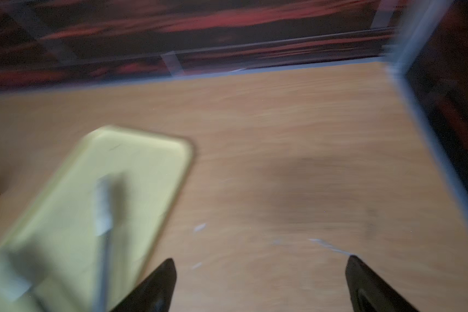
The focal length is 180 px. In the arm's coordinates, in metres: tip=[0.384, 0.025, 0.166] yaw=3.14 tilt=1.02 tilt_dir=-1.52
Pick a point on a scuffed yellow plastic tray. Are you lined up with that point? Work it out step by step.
Scuffed yellow plastic tray: pixel (145, 160)
Going straight down, the gripper lands at: (267, 276)
Error right in the picture ≈ -0.208 m
Error up in the picture ≈ 0.162 m
Picture right, in the arm's axes = (cos(yaw), sin(yaw)) = (cos(3.14), sin(3.14)) = (-1.000, 0.002)
Picture up, in the arm's axes = (-sin(yaw), cos(yaw)) = (-0.002, -1.000)
Move = error right · picture right + error up · picture up = -0.208 · (-1.000, 0.002) + 0.162 · (-0.002, -1.000) = (0.208, -0.162) m
Target = tip + move = (0.384, 0.025) + (0.208, -0.162) = (0.592, -0.137) m
Length of the move = √(0.208² + (-0.162)²) = 0.264 m
Lined up (within 0.02 m)? 0.264 ≥ 0.02, so no
